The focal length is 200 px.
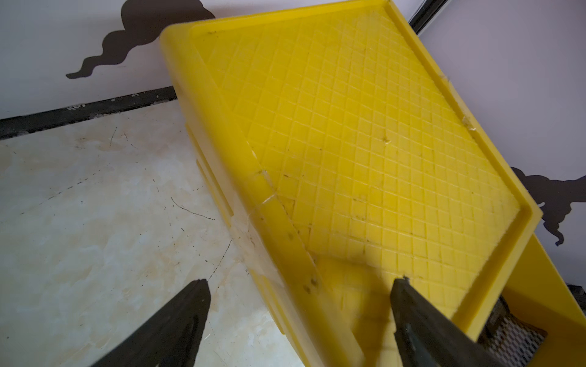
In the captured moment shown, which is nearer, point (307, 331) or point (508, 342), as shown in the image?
point (307, 331)

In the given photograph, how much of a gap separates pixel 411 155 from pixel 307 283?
9.9cm

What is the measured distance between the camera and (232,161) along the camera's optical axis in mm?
90

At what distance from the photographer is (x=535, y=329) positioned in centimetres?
18.1

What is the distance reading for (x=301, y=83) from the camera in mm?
118

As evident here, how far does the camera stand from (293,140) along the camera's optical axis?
105mm

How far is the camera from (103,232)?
242 millimetres

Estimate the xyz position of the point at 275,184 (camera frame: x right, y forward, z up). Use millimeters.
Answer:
(-9, 94, -4)

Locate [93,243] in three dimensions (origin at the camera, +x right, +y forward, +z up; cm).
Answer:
(-23.4, 23.7, -7.3)

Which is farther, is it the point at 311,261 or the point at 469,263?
the point at 469,263

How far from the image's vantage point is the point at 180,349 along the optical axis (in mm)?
80

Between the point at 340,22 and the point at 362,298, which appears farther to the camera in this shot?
the point at 340,22

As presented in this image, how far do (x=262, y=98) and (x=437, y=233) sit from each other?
121 mm

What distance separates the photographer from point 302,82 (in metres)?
0.12

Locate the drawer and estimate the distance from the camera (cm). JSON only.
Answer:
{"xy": [364, 142], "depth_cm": 12.1}

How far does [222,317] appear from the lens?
25.5cm

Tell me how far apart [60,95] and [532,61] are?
86.3 cm

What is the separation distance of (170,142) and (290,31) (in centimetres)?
24.7
